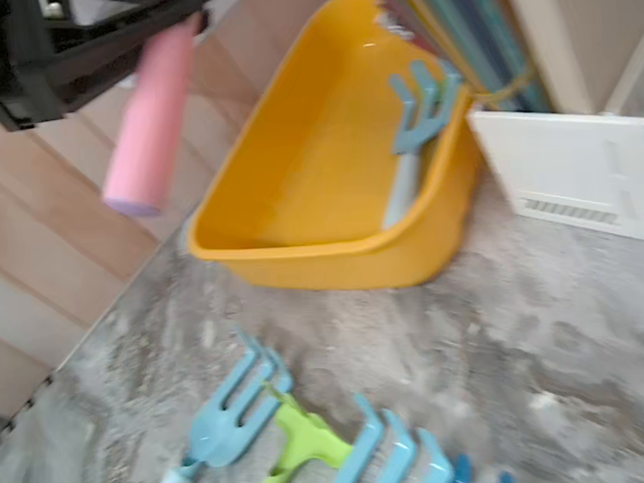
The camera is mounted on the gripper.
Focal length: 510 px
[INFO] the pink handle longest dimension (cm): 8.3
[INFO] distance camera to the pink handle (cm): 22.2
